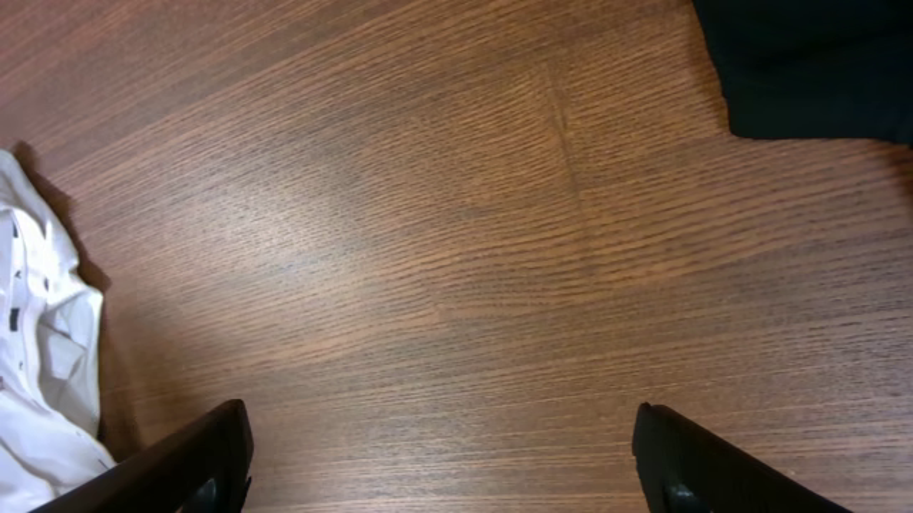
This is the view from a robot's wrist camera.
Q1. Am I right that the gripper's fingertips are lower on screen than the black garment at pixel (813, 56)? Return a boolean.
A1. true

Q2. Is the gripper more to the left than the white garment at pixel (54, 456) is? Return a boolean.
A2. false

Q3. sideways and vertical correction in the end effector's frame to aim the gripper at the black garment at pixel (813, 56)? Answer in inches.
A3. right: 5.1; up: 2.7

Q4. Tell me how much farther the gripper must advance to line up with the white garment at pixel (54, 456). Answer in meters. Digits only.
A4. 0.161

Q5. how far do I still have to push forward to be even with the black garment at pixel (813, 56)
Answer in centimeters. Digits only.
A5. 10.7

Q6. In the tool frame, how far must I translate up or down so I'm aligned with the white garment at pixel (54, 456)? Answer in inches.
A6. down: 7.6

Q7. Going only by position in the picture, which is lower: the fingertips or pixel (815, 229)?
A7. the fingertips

